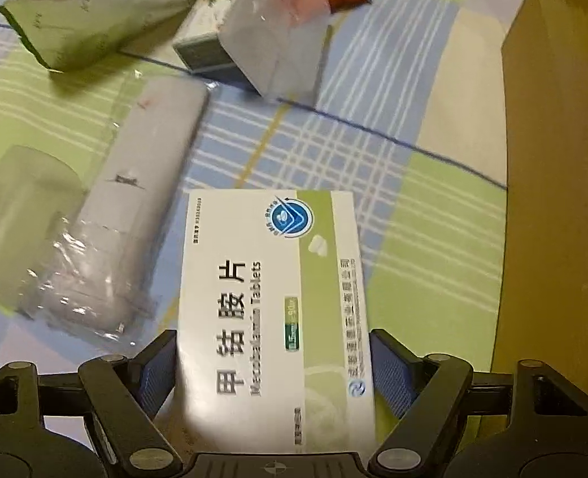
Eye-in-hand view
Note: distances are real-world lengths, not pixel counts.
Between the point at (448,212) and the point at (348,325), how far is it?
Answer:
About 11 cm.
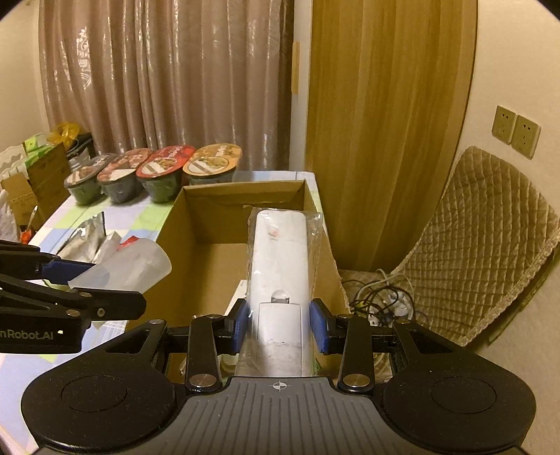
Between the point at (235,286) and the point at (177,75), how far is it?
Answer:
About 131 cm.
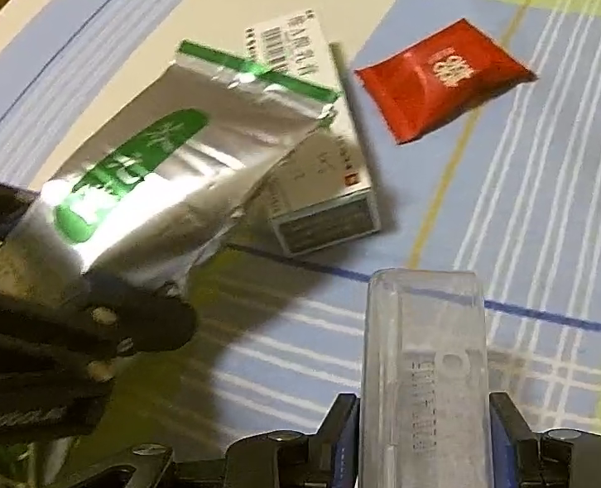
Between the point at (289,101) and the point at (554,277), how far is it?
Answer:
About 11 cm.
